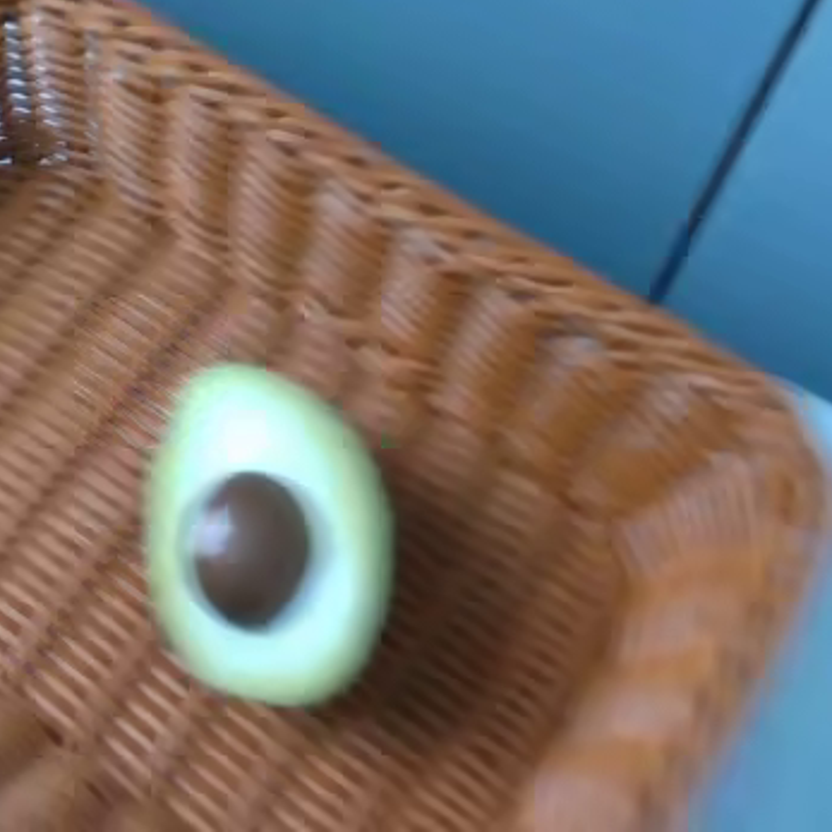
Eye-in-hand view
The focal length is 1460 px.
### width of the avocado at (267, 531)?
6.6cm

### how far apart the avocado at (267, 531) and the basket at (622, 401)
10.3cm

